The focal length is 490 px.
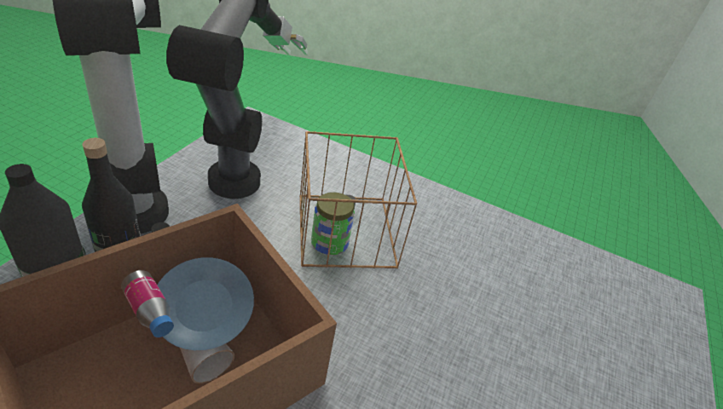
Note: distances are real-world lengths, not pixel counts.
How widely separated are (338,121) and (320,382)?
1.98 metres

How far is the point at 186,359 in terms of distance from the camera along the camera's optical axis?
0.76 metres

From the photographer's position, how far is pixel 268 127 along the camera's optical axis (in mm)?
1376

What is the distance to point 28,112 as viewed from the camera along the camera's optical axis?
2274 mm

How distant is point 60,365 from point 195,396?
0.32 meters

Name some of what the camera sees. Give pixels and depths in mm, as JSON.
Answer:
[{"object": "jar", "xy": [326, 224], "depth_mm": 978}, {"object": "plate", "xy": [206, 302], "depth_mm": 798}, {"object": "bottle", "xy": [107, 201], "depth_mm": 766}]

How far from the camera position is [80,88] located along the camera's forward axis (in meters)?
2.49

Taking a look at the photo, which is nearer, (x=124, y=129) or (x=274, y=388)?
(x=274, y=388)

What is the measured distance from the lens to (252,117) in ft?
3.38

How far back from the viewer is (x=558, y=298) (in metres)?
1.04

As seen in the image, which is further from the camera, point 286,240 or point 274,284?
point 286,240

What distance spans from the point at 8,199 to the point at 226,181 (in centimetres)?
49.5

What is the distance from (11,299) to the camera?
0.68 metres

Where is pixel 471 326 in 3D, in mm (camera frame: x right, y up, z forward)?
(215, -238, 952)

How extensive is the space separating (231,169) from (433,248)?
48.9 centimetres

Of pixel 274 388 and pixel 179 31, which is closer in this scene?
pixel 274 388

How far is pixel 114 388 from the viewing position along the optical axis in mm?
753

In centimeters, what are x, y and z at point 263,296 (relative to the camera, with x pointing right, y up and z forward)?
(-17.6, -16.4, 87.5)
